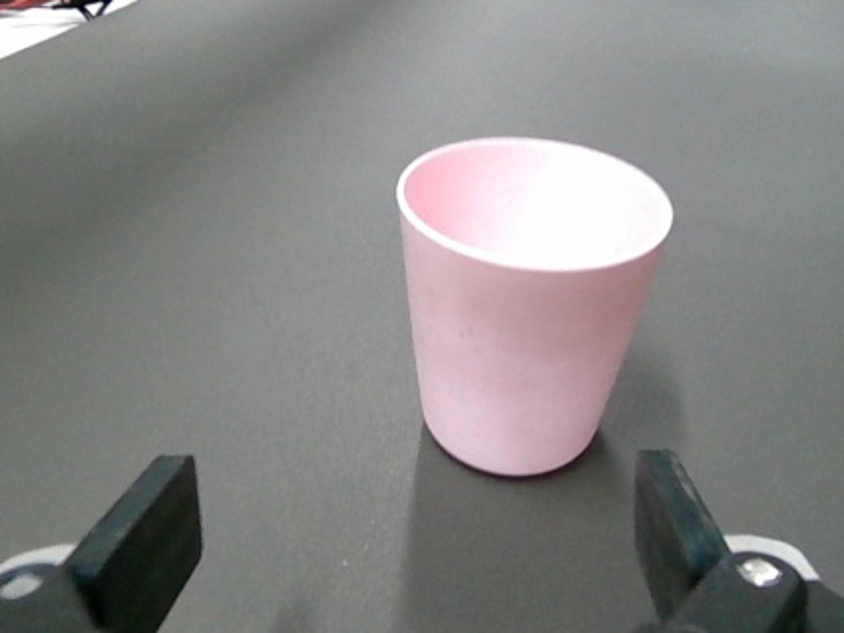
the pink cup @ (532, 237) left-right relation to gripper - Right
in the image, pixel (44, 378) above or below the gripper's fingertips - Above
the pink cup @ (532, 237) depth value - 10 inches
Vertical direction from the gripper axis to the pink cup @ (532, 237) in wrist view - Up
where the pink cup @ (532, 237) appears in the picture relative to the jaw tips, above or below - Above
